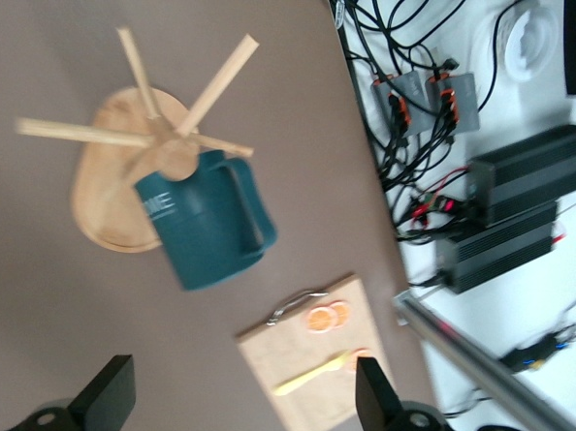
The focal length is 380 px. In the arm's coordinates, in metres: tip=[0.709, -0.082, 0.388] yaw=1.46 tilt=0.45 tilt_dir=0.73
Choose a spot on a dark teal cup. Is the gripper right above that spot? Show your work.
Dark teal cup: pixel (210, 229)
Going straight down, the gripper lands at: (194, 257)
Gap right in the picture: about 0.015 m
Gap up in the picture: about 0.022 m
Picture right, in the arm's axes = (cos(yaw), sin(yaw)) = (cos(1.46), sin(1.46)) = (0.111, 0.994)
Picture up, in the arm's axes = (-sin(yaw), cos(yaw)) = (-0.994, 0.111)
Move = gap right * picture right + gap up * picture up = 0.015 * (0.111, 0.994) + 0.022 * (-0.994, 0.111) = (-0.020, 0.017) m
New position = tip + move = (0.709, -0.082) + (-0.020, 0.017) = (0.689, -0.065) m
Length of the move = sqrt((-0.020)^2 + 0.017^2) = 0.026 m
Lined up (within 0.02 m)? 0.026 >= 0.02, so no
